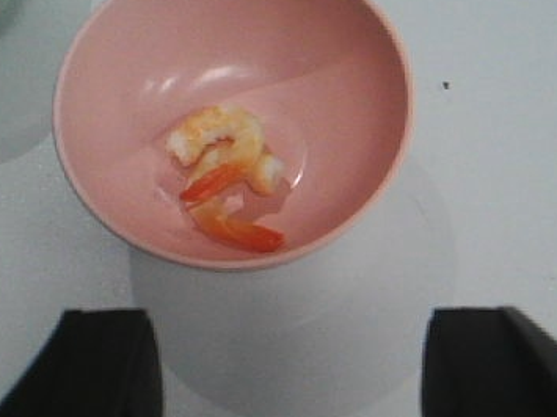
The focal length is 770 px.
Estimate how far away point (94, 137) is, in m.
0.303
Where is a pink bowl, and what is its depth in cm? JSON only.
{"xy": [258, 29], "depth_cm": 33.5}
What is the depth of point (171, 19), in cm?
32.4
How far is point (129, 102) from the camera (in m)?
0.323
